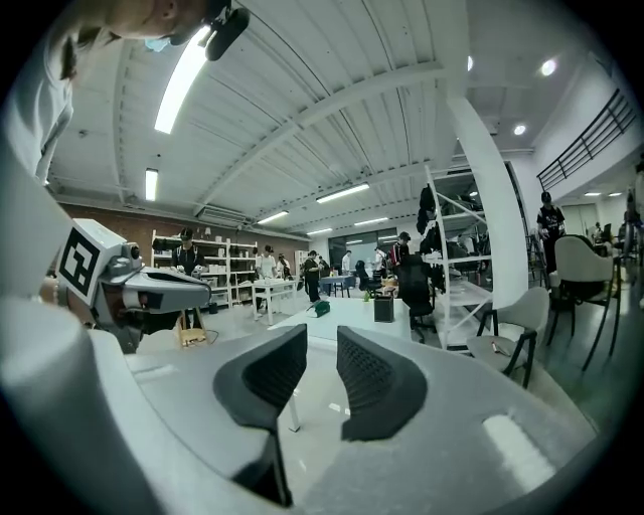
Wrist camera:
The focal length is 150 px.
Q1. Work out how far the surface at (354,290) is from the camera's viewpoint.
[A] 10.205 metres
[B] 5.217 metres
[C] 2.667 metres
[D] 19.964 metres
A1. B

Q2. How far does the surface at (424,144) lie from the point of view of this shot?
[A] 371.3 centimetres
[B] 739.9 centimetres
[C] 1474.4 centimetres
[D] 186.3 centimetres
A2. D

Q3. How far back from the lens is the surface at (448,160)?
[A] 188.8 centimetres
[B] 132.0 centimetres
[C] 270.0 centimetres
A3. A

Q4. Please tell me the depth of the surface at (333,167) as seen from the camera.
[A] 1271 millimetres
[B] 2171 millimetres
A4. B

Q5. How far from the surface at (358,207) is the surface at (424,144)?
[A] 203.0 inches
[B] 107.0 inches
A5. B

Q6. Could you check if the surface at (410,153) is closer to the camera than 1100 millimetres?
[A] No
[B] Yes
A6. A

